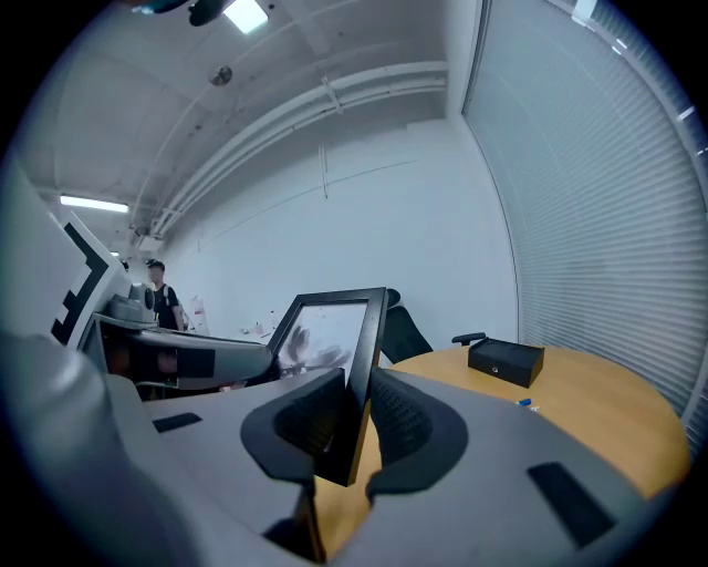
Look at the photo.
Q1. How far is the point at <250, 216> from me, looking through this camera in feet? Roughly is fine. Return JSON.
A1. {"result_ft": 7}

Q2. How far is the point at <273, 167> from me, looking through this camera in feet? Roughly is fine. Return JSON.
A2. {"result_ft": 6}

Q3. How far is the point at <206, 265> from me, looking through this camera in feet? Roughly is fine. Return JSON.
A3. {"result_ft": 8}

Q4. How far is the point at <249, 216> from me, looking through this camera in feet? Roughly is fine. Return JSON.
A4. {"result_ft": 7}

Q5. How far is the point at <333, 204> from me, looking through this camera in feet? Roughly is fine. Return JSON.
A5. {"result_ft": 5}

